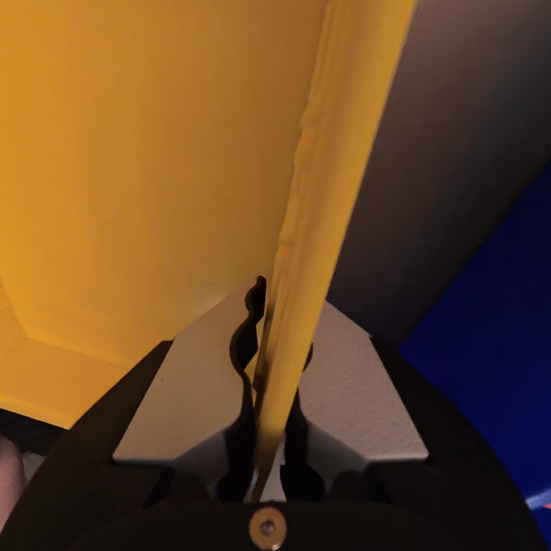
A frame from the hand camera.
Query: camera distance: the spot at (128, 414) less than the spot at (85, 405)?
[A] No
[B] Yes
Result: B
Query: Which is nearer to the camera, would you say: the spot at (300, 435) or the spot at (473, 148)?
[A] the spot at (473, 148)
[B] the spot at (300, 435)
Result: B
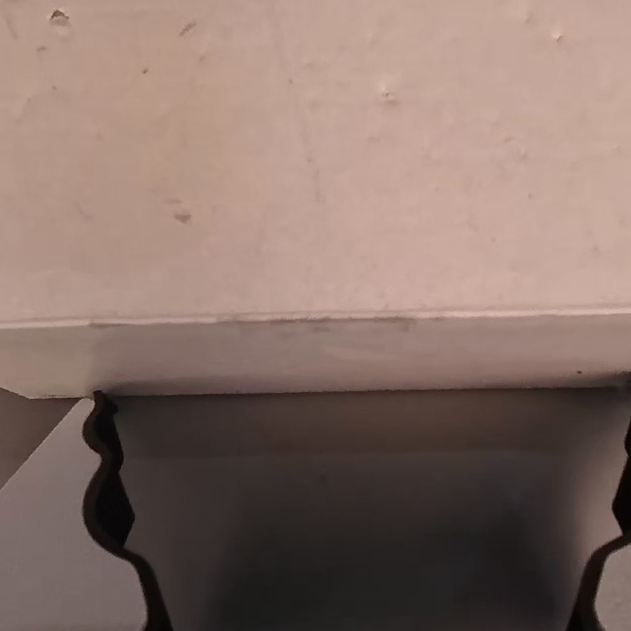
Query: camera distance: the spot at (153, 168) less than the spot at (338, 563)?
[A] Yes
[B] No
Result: A
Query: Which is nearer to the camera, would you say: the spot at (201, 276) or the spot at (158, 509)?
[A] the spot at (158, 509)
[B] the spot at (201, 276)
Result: B
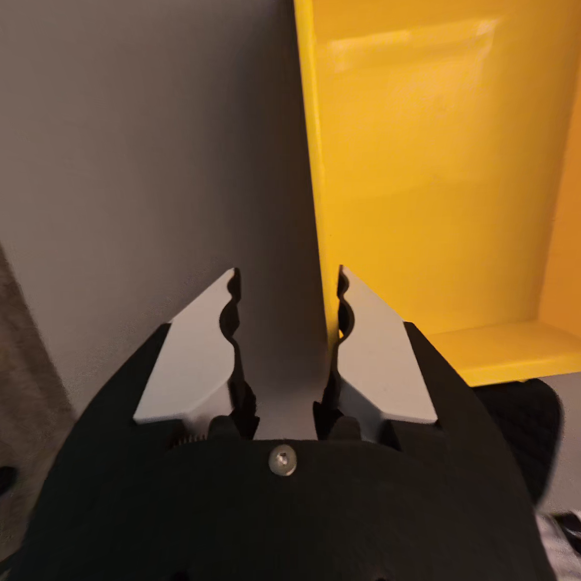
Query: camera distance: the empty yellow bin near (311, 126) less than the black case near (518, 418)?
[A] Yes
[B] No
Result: A
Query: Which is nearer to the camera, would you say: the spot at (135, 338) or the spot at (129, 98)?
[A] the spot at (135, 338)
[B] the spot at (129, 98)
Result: B
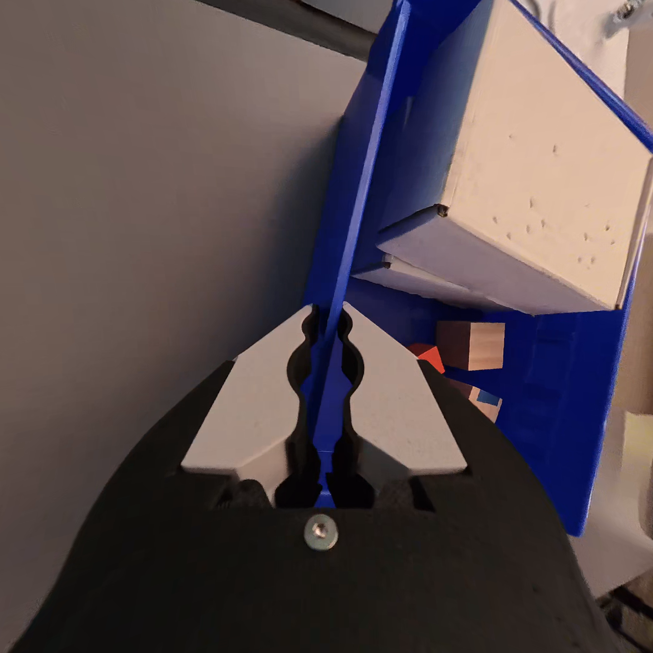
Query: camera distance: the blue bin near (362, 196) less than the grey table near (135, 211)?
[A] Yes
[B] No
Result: A
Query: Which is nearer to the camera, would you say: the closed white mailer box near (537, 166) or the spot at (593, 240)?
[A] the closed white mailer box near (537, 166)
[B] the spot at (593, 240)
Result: A
